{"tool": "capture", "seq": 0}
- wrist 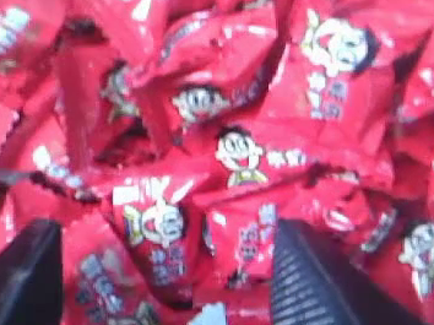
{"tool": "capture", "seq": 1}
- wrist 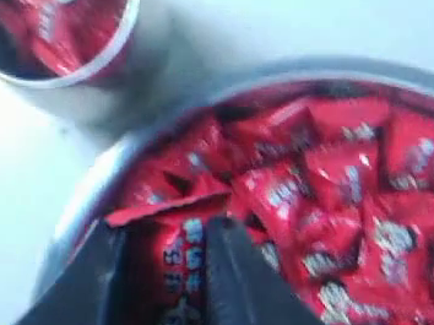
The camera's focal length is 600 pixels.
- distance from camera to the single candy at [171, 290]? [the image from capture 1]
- It's 0.105m away.
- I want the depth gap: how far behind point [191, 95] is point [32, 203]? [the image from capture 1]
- Point [32, 203] sits 0.038m further back.
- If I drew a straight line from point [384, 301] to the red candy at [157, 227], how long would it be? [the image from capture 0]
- It's about 0.059m.
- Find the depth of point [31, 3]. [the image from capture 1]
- It's 0.212m away.
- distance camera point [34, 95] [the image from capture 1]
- Close to 0.214m.
